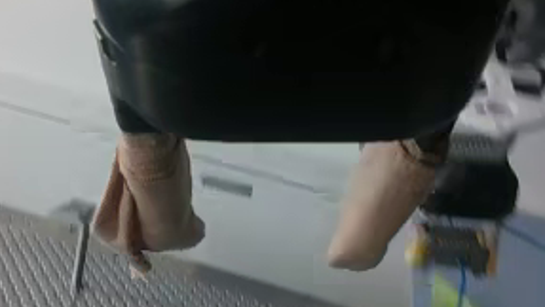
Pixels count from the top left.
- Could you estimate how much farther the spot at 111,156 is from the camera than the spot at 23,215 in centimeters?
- The spot at 111,156 is 45 cm farther back.
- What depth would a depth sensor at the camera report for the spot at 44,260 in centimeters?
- I'd say 72 cm.
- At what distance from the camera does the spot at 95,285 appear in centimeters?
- 69 cm, roughly.
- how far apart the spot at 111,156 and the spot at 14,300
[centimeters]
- Estimated: 69 cm.
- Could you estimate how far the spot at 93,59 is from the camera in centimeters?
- It's 149 cm away.
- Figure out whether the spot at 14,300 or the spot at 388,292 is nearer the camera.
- The spot at 14,300 is nearer the lens.
